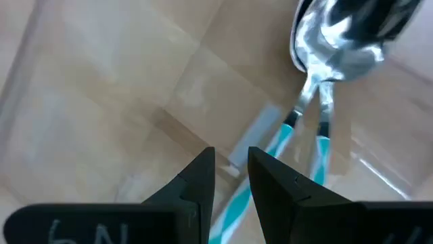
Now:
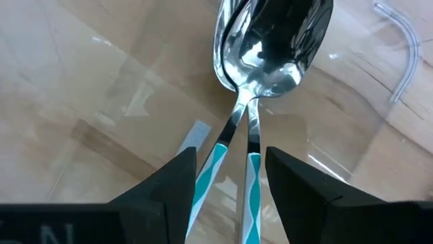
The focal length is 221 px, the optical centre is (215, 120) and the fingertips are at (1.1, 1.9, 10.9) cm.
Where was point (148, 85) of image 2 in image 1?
[213, 72]
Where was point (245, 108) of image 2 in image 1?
[315, 90]
